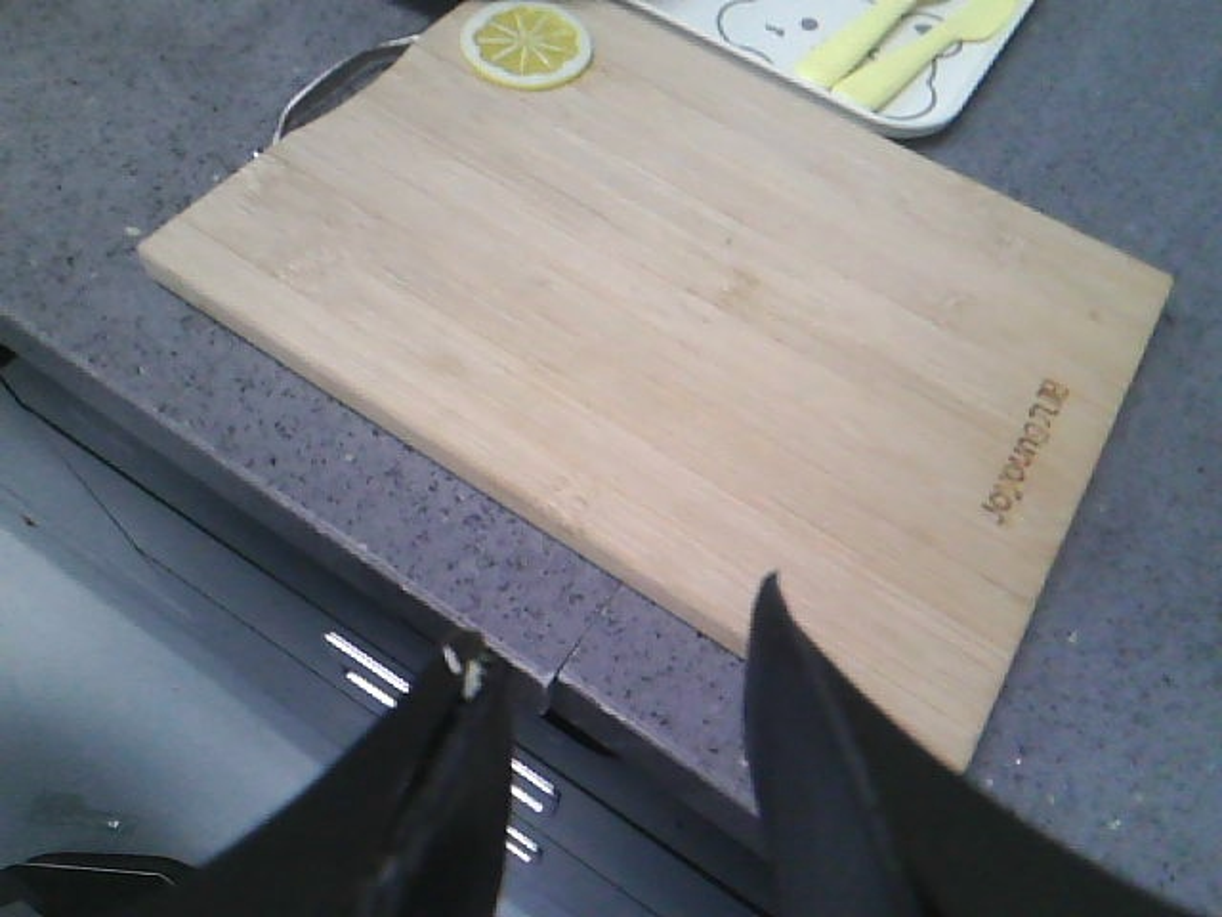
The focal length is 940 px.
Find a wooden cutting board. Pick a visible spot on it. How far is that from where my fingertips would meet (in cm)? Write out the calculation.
Where the fingertips would meet: pixel (629, 694), depth ≈ 11.7 cm
Wooden cutting board: pixel (736, 342), depth ≈ 34.8 cm
Forward = object depth − fingertip depth = 34.8 − 11.7 = 23.1 cm
Right of the fingertips ≈ 4.6 cm
Down from the fingertips ≈ -6.6 cm
Distance = √(forward² + right² + down²) = √(23.1² + 4.6² + (-6.6)²) = 24.5 cm
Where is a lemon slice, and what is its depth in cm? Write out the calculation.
Location: (520, 42)
Edge pixels: (461, 44), (590, 44)
Apparent span = 590 − 461 = 129 px
Actual span ≈ 5.7 cm
Distance = focal length × actual span ÷ apparent span = 940 × 5.7 ÷ 129 = 41.5 cm
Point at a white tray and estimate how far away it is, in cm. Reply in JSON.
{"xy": [770, 33], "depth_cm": 46.8}
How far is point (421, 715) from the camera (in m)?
0.09
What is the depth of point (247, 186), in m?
0.36
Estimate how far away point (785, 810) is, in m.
0.09
